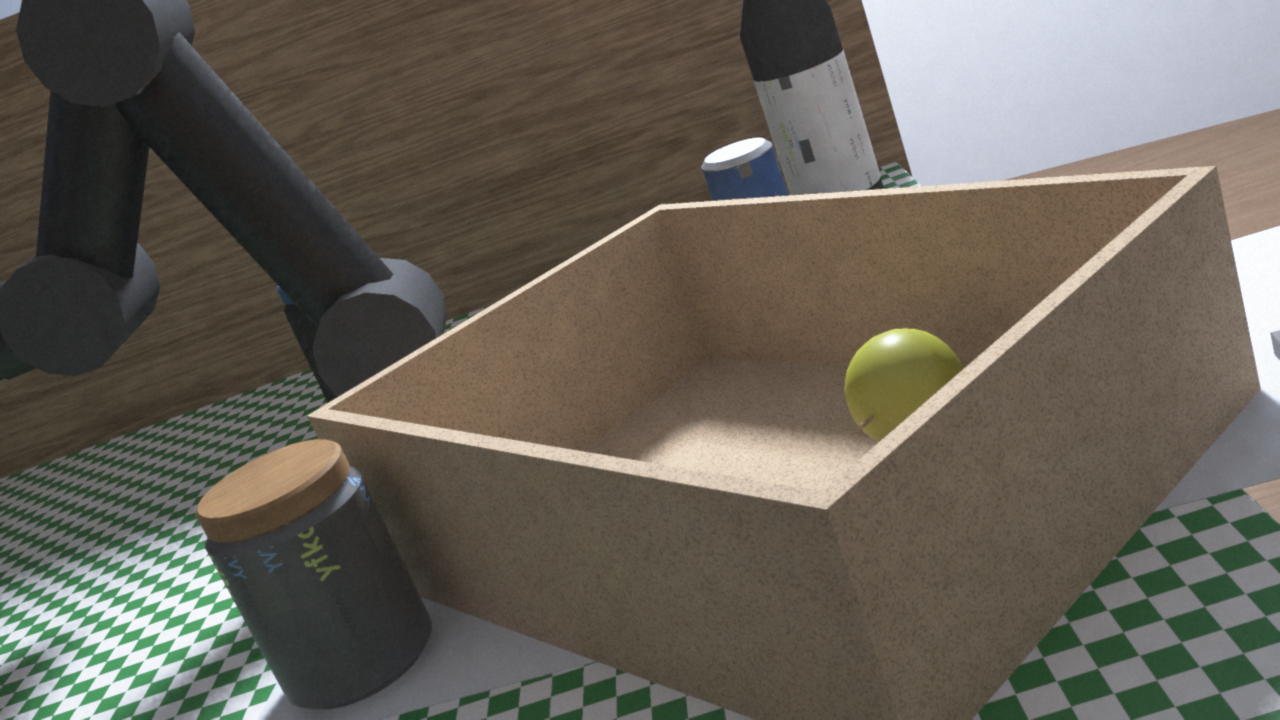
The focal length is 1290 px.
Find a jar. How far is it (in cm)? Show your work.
Pixel: (315, 574)
Opposite edges: (257, 459), (374, 693)
Span in the image = √((374 - 257)² + (693 - 459)²) = 262 px
Actual span ≈ 13.8 cm
Depth = focal length · actual span / span in the image = 1290 · 13.8 / 262 = 67.9 cm
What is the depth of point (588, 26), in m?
1.20
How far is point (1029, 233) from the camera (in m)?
0.69
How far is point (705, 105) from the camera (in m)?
1.23
